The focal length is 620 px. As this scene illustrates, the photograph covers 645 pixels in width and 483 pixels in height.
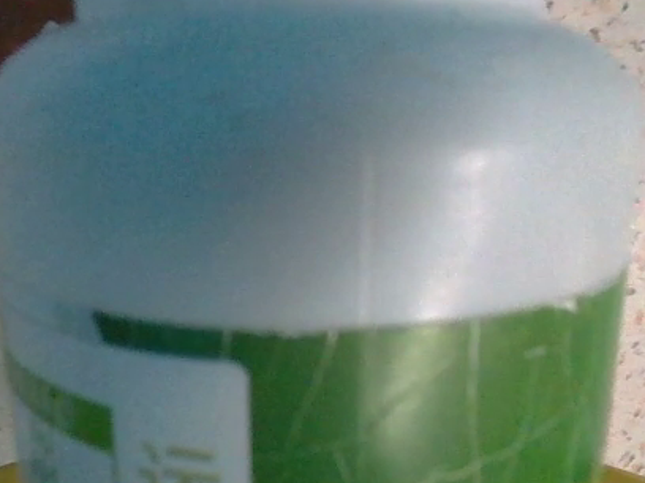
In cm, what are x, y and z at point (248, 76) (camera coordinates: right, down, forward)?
(-0.5, -1.0, 3.8)

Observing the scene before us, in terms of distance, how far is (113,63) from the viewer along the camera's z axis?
0.040 meters

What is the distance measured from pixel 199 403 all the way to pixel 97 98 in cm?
2.1

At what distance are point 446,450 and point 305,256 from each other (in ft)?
0.054

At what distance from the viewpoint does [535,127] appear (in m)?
0.041

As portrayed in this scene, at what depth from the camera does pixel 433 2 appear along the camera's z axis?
43 millimetres

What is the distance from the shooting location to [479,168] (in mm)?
39

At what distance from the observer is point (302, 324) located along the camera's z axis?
1.51 inches

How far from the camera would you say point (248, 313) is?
38mm

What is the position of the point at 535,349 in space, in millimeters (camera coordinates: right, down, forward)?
(15, 7, 43)

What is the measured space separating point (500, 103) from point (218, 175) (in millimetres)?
19

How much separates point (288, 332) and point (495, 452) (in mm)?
17

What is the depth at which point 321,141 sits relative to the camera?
37 millimetres

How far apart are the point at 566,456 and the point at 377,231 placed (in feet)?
0.079

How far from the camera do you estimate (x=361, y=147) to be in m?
0.038

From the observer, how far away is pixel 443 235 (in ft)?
0.128

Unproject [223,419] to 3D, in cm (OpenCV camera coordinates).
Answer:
(-0.6, 1.1, 3.9)
